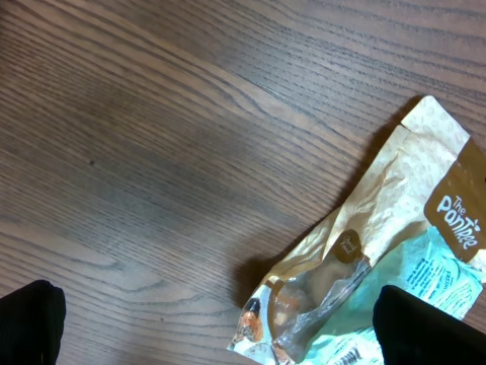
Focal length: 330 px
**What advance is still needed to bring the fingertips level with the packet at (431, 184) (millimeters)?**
Looks like 126 mm.

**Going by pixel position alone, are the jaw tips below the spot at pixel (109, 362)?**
No.

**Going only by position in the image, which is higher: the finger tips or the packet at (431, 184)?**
In the image, the packet at (431, 184) appears higher than the finger tips.

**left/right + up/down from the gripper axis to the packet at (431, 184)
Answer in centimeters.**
To center the packet at (431, 184) on the tool axis, the gripper moves 14.6 cm to the right and 2.5 cm down.

